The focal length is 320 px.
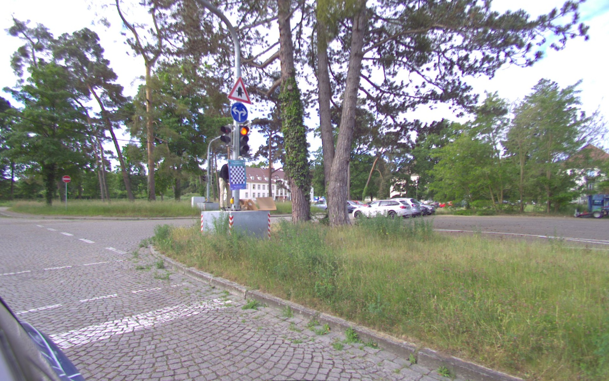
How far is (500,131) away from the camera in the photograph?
24893 mm

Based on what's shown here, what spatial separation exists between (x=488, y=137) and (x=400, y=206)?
412 inches

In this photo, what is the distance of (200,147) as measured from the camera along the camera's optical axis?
39295 mm

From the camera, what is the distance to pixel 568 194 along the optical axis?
22712 mm

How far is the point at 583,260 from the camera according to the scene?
580 cm

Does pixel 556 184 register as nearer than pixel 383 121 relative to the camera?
No

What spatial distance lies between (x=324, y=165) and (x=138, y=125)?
2156cm

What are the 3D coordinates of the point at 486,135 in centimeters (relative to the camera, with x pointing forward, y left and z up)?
(2641, -1554, 436)

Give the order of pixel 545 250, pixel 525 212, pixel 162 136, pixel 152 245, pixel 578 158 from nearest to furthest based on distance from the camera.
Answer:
pixel 545 250 < pixel 152 245 < pixel 578 158 < pixel 525 212 < pixel 162 136

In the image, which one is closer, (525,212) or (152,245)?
(152,245)

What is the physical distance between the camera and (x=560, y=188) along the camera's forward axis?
84.9 ft

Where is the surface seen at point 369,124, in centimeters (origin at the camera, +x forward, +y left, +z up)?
(1685, -372, 333)

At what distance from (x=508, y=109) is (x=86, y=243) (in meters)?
15.7

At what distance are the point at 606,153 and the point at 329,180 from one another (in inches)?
1041

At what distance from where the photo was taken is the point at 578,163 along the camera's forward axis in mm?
21756

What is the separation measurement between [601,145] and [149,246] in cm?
2961

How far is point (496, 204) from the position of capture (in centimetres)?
2548

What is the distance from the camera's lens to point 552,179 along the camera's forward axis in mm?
24300

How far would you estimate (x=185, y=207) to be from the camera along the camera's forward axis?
90.1 feet

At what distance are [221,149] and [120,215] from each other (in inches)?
1973

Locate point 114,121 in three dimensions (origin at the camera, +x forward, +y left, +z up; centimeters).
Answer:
(3198, 1869, 671)

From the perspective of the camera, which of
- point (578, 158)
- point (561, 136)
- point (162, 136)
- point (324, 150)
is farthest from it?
point (162, 136)

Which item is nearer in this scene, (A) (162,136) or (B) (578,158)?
(B) (578,158)
